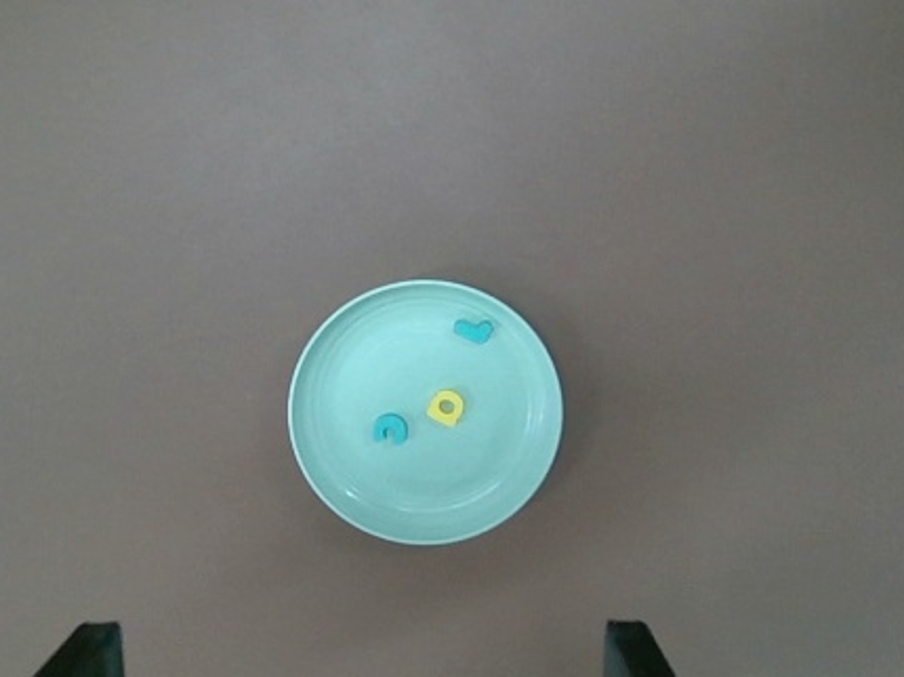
**Question:** In the gripper's frame, what's the up/down move from the current aim to the green plate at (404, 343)?
**Answer:** In the wrist camera image, the vertical offset of the green plate from the gripper's pointing line is 0.014 meters up.

**Question:** Give the along-axis distance from the fingertip plane to the green plate.
**Answer:** The along-axis distance from the fingertips to the green plate works out to 0.440 meters.

